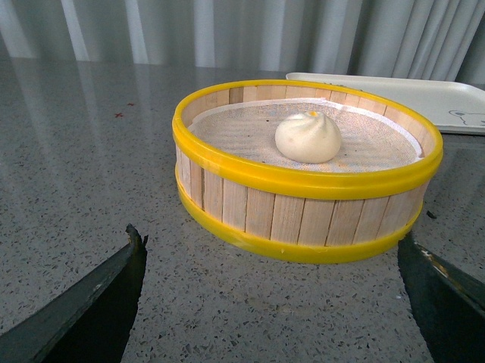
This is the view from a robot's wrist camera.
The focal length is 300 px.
Q1. The creamy-white bun at <307, 138> — how wide is it in reality?
A1. 57 millimetres

Q2. Estimate how far from the lens the yellow-rimmed wooden steamer basket at <283, 213> is.
A2. 183 millimetres

Q3. Let me know the depth of the creamy-white bun at <307, 138>.
A3. 251 millimetres

Q4. The yellow-rimmed wooden steamer basket at <283, 213> from the creamy-white bun at <307, 138>, distance?
A4. 93 millimetres

